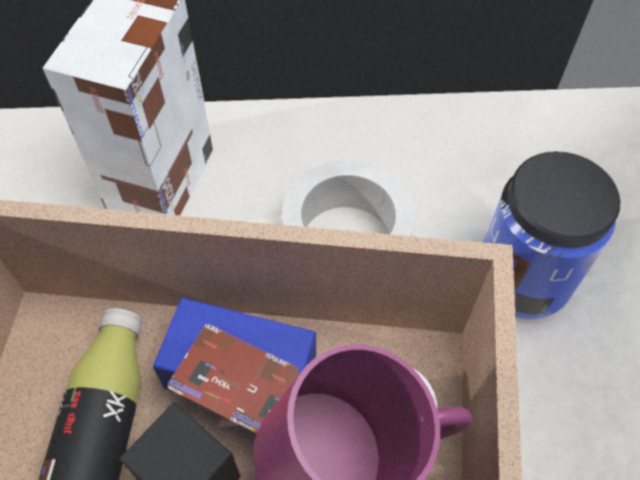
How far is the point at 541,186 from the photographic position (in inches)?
19.66

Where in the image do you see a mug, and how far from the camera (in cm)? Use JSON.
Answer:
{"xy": [354, 421], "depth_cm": 46.2}

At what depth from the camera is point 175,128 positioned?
1.864 ft

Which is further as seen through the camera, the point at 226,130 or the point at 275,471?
the point at 226,130

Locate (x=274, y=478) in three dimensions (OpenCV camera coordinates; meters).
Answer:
(-0.025, 0.132, 0.400)

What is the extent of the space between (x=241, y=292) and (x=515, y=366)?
0.215 metres

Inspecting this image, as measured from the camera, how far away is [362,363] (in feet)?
1.336

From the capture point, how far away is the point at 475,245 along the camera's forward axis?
0.477 meters

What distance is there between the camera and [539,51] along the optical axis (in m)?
1.088

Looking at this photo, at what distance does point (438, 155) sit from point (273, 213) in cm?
16.4

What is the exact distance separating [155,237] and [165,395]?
13.0 cm

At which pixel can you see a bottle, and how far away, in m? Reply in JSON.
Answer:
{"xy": [98, 405], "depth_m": 0.488}

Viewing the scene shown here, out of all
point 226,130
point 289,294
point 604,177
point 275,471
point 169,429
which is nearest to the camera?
point 275,471

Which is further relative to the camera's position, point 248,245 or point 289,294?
point 289,294

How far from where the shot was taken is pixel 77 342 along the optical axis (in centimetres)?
56.6

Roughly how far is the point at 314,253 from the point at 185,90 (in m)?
0.180

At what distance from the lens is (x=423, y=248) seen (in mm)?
476

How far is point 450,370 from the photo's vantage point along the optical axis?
555mm

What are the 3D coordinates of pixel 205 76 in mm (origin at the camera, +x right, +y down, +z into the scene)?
(-174, -248, 1097)
